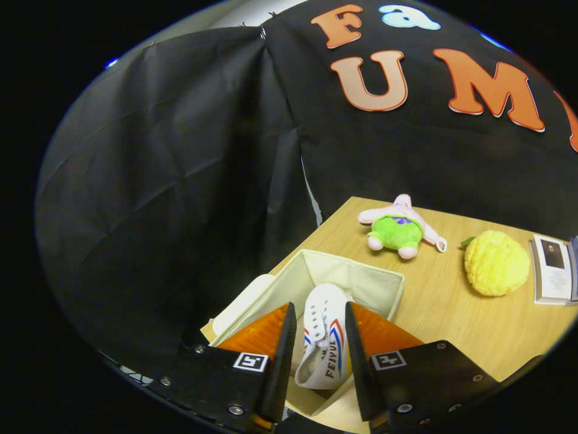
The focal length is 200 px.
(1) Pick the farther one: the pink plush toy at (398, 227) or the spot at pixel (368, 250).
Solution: The spot at pixel (368, 250).
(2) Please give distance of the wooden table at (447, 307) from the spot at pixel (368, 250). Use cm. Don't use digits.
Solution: Twenty-eight centimetres.
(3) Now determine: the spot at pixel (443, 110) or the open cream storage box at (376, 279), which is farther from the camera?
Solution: The spot at pixel (443, 110).
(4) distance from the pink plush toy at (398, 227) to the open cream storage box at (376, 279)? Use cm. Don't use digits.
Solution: Twenty-one centimetres.
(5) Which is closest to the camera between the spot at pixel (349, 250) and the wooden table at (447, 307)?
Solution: The wooden table at (447, 307).
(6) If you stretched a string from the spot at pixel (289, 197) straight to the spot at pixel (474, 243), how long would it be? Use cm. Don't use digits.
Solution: Eighty-six centimetres.
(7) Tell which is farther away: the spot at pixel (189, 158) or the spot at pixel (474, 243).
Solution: The spot at pixel (189, 158).
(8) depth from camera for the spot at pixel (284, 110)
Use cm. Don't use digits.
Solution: Eighty-five centimetres.
